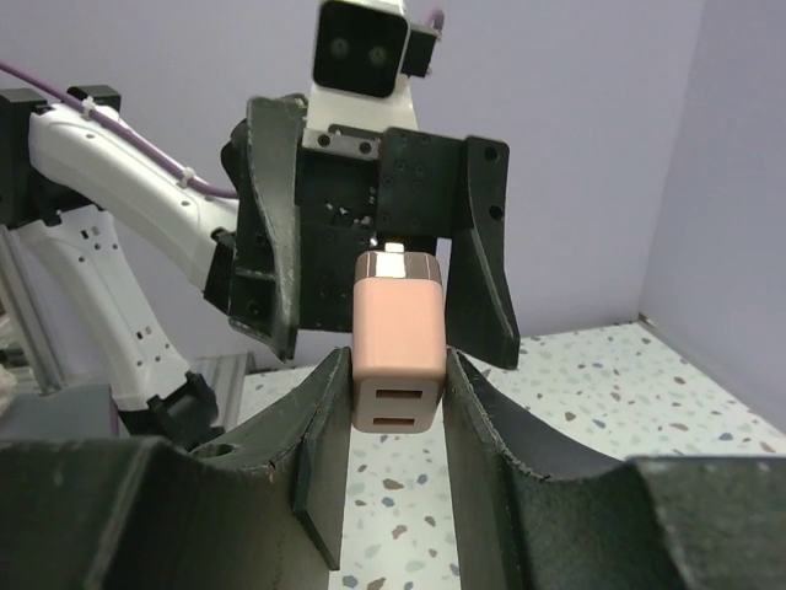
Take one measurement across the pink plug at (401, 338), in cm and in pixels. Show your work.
Actual size ≈ 2.5 cm
Edges: (353, 338), (445, 338)
Size in pixels = 445 − 353 = 92 px
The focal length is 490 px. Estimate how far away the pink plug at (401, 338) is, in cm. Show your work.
Depth = focal length × actual size ÷ size in pixels = 490 × 2.5 ÷ 92 = 13.3 cm
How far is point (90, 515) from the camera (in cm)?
3.1
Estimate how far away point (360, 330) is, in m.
0.132
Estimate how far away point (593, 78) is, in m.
0.731
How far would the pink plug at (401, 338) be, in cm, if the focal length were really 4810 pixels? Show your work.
Depth = focal length × actual size ÷ size in pixels = 4810 × 2.5 ÷ 92 = 130.7 cm
